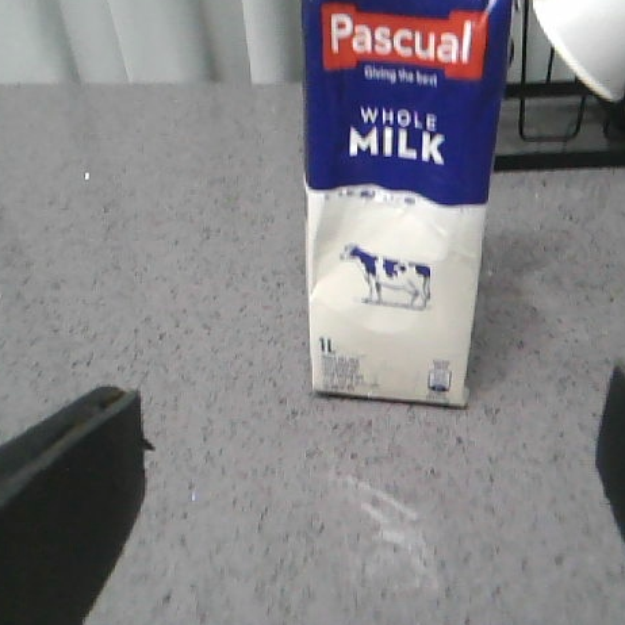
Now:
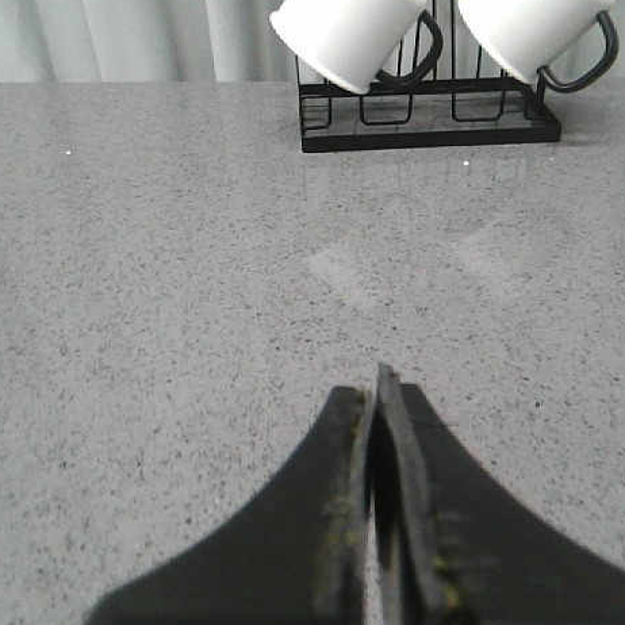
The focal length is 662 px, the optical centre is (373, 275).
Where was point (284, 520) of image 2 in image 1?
on the gripper
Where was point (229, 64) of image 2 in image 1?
[266, 63]
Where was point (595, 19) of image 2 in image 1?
out of view
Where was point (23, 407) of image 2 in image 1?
hidden
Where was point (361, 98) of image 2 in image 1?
hidden
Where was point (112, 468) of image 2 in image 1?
out of view
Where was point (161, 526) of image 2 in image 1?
out of view
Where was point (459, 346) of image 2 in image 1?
[540, 468]
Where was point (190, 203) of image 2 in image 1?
[219, 246]
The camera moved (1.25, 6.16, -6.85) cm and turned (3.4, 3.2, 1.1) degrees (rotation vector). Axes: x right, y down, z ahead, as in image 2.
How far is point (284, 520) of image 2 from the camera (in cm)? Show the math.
In image 1: it moves with the camera, so can't triangulate
Depth by eye ≈ 7.3 cm
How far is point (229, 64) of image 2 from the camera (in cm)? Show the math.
In image 1: (266, 63)
Lens distortion: small
With the camera's turn undone = (266, 63) rotated by (-3.4, -3.2, -1.1) degrees = (226, 106)
Shift in y = 106 - 64 = 42 px
Pixels from centre = 106 - 275 = -169 px
Depth = (focal length × move down - pixels from centre × move ahead) / shift = (662 × 6.16 - (-169) × (-6.85)) / 42 = (4077.92 - 1157.65) / 42 = 2920.27 / 42 = 69.5 cm
